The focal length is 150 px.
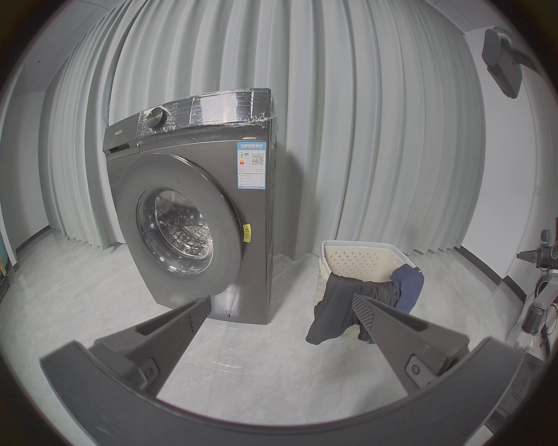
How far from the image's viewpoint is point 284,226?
39.31 inches

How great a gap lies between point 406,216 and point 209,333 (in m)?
1.40

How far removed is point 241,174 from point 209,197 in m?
0.09

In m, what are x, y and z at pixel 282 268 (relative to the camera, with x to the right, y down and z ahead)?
(0.026, 0.302, 0.978)

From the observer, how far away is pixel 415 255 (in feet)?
3.58

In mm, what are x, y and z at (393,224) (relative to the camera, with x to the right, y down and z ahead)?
(873, 12, 990)

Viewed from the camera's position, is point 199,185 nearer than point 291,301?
Yes

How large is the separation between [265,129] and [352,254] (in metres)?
0.62

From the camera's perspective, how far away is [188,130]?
290mm

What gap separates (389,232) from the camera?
102.5cm

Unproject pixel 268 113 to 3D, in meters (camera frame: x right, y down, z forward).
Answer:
(-0.023, -0.236, 0.282)

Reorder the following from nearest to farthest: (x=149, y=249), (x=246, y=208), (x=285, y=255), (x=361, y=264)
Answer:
(x=246, y=208)
(x=149, y=249)
(x=361, y=264)
(x=285, y=255)

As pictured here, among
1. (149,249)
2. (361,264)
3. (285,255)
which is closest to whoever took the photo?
(149,249)

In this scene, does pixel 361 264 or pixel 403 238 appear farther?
pixel 403 238

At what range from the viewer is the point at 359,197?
0.89 m

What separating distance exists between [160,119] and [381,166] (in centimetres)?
113.1

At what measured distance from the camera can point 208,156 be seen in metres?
0.32

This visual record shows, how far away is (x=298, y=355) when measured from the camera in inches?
18.73

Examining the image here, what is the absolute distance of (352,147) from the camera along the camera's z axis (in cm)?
80.9

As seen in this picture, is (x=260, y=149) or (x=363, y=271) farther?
(x=363, y=271)

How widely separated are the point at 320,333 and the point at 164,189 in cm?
64.5

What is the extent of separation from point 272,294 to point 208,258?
0.47 metres

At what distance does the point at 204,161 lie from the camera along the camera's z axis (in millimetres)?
326
